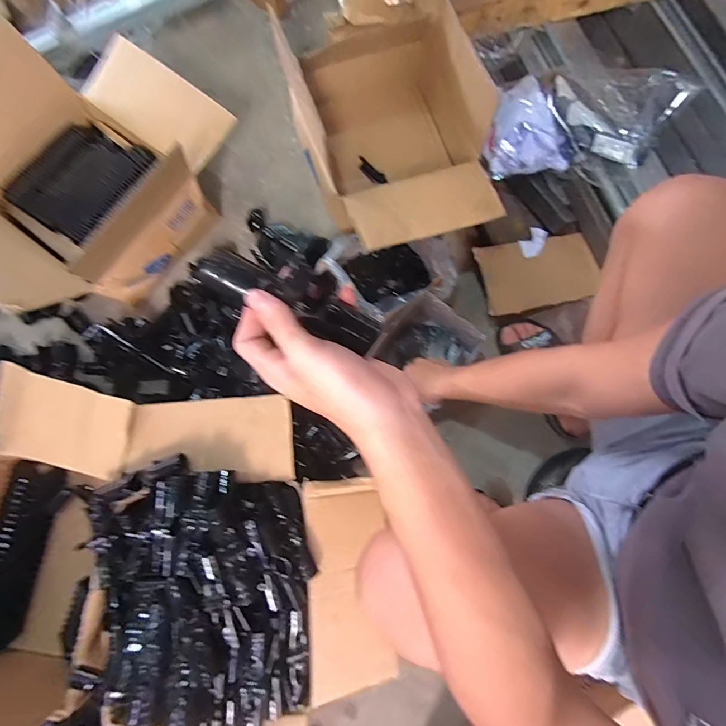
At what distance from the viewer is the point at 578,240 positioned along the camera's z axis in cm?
83.1

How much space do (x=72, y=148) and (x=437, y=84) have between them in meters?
0.735

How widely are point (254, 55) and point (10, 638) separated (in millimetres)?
1273

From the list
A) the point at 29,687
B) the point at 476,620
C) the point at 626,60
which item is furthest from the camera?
the point at 626,60

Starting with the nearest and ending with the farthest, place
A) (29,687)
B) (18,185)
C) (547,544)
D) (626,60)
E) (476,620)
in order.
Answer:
(476,620) → (547,544) → (29,687) → (18,185) → (626,60)

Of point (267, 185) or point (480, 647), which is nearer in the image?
point (480, 647)

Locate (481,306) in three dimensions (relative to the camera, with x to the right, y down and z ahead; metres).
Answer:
(0.245, -0.117, 0.809)

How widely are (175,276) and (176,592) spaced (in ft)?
1.877

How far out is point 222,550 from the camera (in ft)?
1.674

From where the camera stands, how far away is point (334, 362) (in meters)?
0.240

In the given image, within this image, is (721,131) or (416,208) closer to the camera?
(416,208)

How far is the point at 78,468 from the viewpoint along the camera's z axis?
0.618 metres

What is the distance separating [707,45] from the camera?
2.769 ft

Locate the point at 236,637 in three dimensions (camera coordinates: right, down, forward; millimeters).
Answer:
(-168, 365, 521)

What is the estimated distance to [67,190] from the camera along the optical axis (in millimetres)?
725

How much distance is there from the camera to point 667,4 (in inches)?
34.41

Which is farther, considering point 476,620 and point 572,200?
point 572,200

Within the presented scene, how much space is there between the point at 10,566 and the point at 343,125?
108.0 cm

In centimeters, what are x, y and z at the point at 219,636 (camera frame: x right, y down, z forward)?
(-18.7, 35.6, 51.0)

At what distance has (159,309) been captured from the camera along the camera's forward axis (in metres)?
0.814

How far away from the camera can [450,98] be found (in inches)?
30.78

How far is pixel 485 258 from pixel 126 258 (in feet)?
2.184

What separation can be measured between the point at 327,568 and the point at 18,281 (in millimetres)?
660
